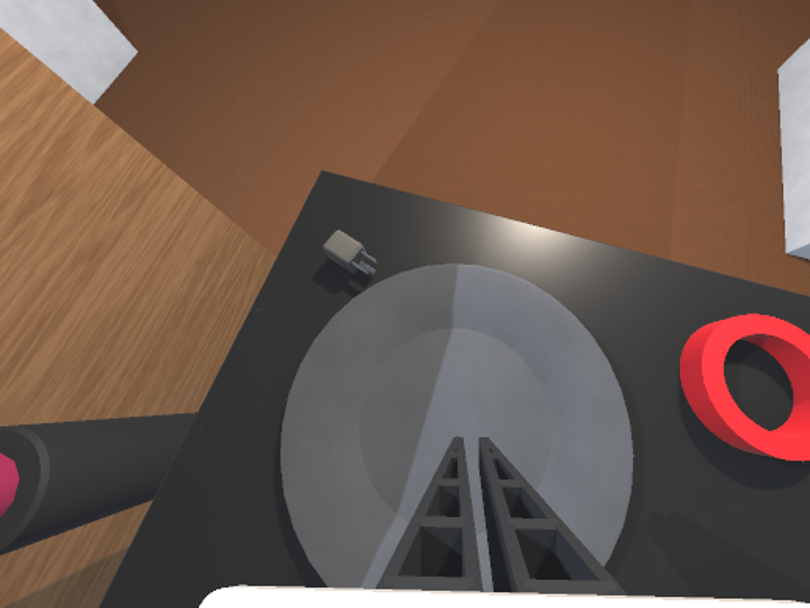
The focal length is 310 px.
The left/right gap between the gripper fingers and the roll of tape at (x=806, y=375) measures 28.0 cm right.
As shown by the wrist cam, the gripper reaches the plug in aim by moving up.
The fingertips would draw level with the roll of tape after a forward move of 13.0 cm.
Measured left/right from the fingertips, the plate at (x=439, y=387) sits 1.6 cm left.
